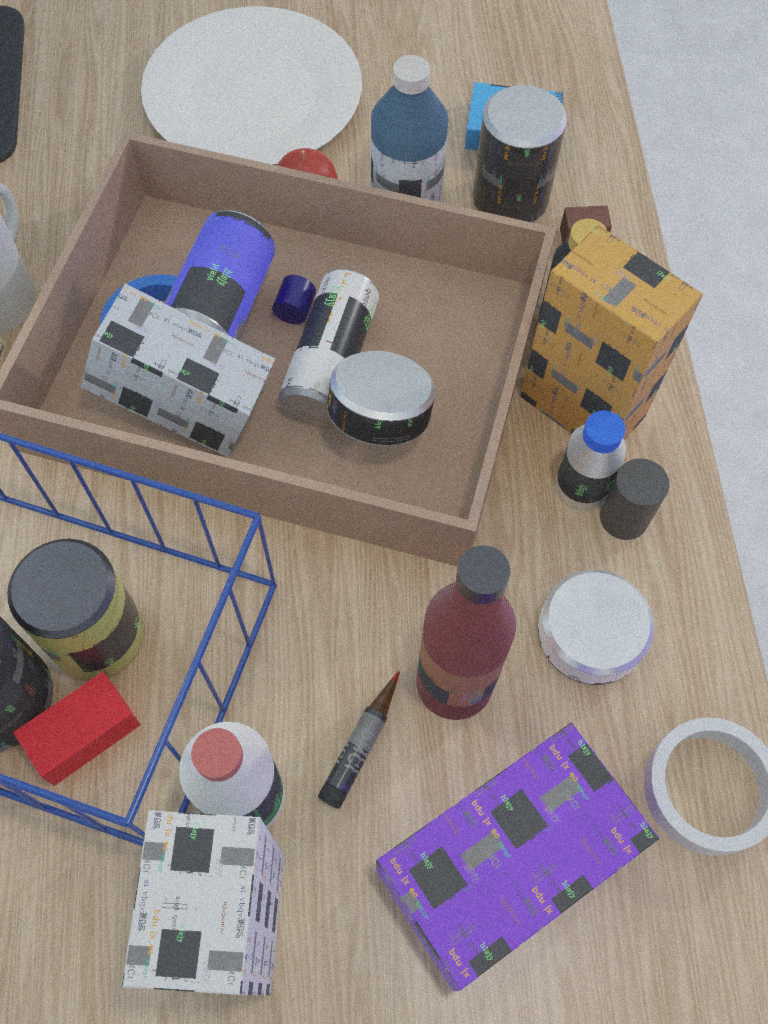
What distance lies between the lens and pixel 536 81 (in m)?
1.070

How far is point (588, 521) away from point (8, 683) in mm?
466

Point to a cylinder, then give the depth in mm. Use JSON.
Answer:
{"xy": [634, 498], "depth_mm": 791}

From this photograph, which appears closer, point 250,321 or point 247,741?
point 247,741

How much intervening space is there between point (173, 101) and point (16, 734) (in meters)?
0.650

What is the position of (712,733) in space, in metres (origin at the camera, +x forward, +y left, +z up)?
(0.765, -0.245, -0.165)

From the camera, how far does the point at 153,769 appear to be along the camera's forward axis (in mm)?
633

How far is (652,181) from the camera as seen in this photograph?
6.326 feet

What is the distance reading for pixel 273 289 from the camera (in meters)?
0.949

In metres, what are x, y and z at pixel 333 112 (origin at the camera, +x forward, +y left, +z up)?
(1.032, 0.051, 0.401)

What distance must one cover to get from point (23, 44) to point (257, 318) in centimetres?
43.8

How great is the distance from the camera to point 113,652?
75.7cm

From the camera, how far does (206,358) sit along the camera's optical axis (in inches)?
31.96

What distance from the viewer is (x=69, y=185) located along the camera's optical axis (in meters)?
1.004

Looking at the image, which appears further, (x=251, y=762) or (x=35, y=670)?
(x=35, y=670)

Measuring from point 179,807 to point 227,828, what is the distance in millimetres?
193

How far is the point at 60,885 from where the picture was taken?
72.9 centimetres

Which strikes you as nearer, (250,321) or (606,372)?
(606,372)
